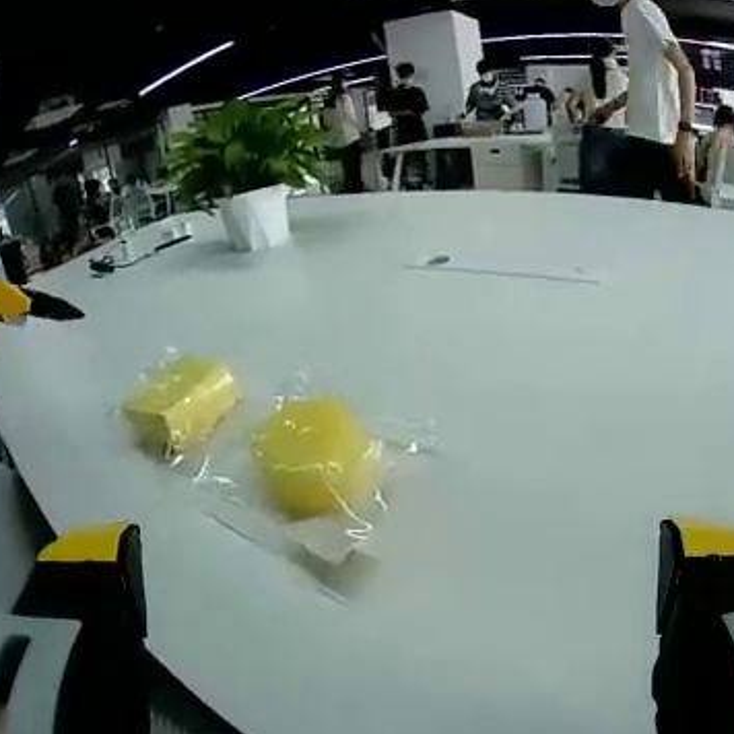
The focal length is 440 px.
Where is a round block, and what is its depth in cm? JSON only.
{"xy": [314, 456], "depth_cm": 25.8}
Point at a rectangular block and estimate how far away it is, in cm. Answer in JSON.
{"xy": [180, 401], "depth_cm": 33.5}
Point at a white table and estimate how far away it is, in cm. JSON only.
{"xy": [730, 409], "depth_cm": 27.8}
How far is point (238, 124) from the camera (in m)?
0.752
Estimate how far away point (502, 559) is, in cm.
21.2
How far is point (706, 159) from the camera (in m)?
2.071
